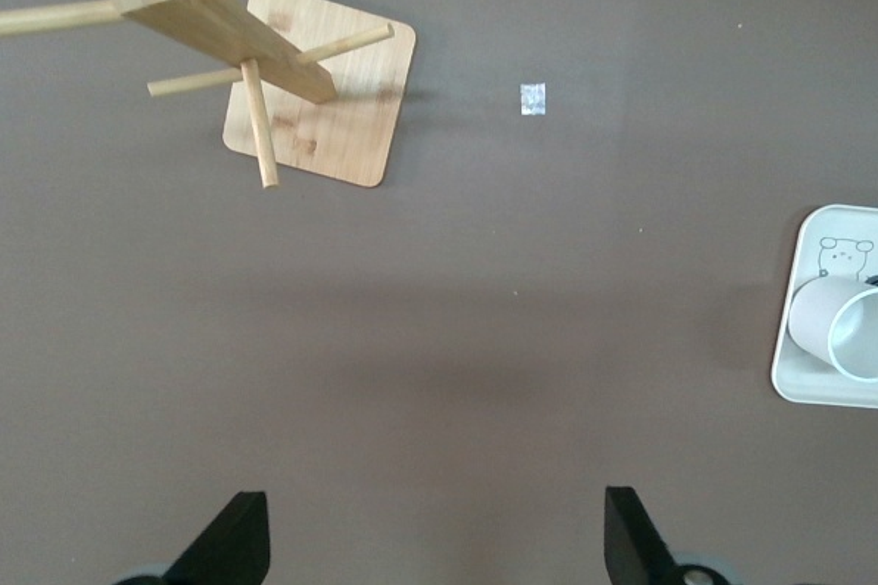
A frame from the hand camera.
**Question:** Does reaching the wooden peg at <251, 67> mean moving the hand left or right?
**Answer:** left

**Question:** After going 400 millimeters forward, am I still short of the wooden peg at <251, 67>?
**Answer:** no

**Question:** camera image wise should i go up or down to be aiming at the wooden peg at <251, 67>
**Answer:** up

